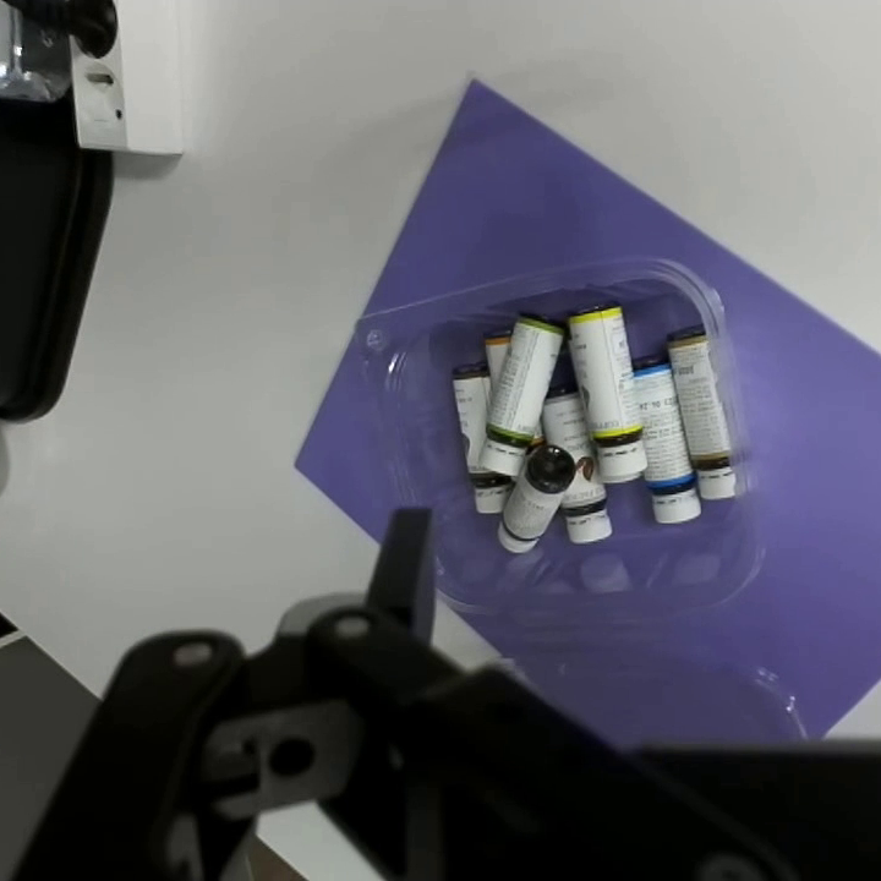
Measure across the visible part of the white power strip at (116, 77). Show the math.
Real span ≈ 5.9 cm
Edges: (74, 78), (179, 77)
Apparent span = √((179 − 74)² + (78 − 77)²) = 105 px
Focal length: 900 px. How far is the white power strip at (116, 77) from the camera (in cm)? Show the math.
Distance from the camera = focal length × real span / apparent span = 900 × 5.9 / 105 = 50.6 cm
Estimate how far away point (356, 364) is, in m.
0.524
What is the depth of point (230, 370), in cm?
57.5
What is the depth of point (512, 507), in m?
0.455
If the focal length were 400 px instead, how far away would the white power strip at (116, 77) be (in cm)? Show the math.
Distance from the camera = focal length × real span / apparent span = 400 × 5.9 / 105 = 22.5 cm
